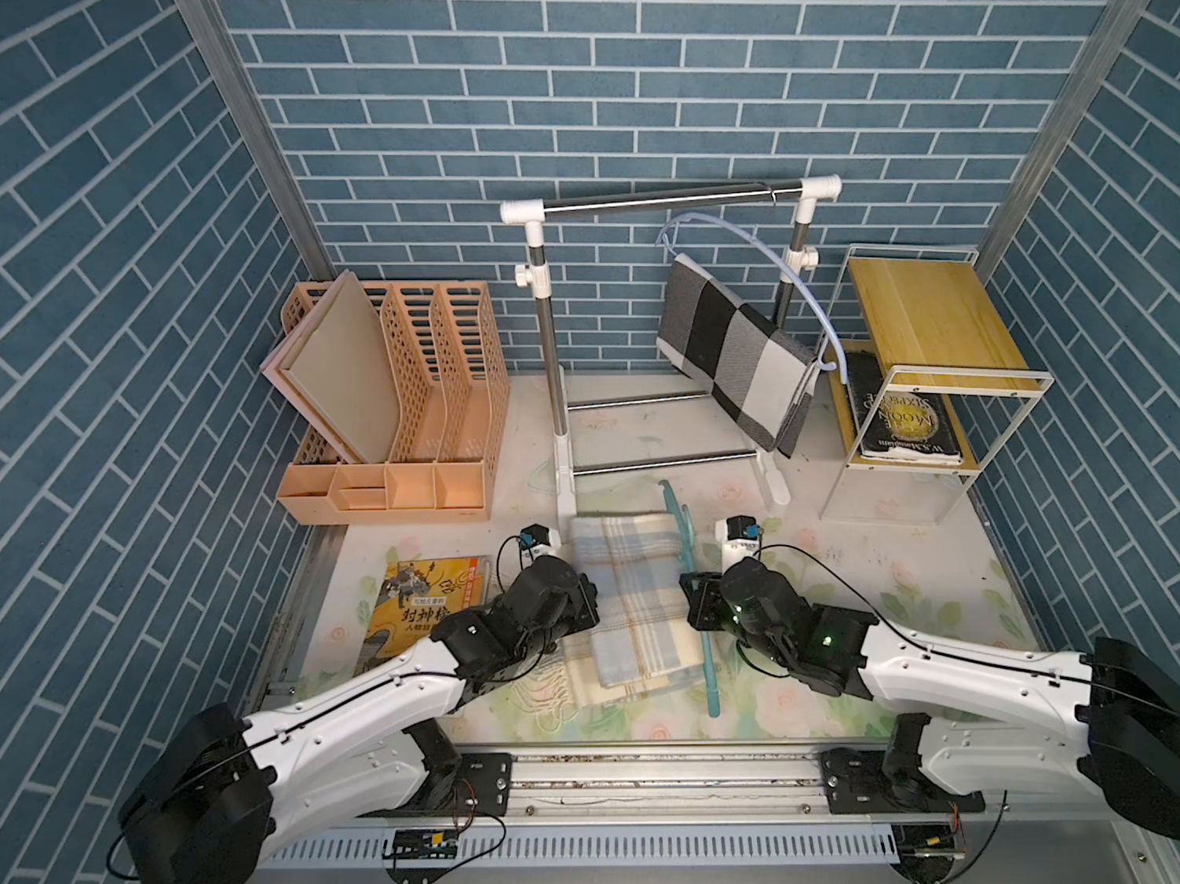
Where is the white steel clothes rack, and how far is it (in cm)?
(564, 467), 103.2 cm
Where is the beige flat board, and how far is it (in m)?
(344, 380), 1.036 m
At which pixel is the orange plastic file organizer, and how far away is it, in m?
(448, 403), 1.042 m
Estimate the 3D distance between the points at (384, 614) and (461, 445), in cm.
33.7
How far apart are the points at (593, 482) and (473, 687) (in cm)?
51.7
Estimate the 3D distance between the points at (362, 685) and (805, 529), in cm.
73.5
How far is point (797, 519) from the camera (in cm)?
101.9
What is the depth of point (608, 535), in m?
0.906
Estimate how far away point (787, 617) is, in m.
0.605
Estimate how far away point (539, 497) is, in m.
1.057
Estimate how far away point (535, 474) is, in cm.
106.9
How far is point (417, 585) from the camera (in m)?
0.922
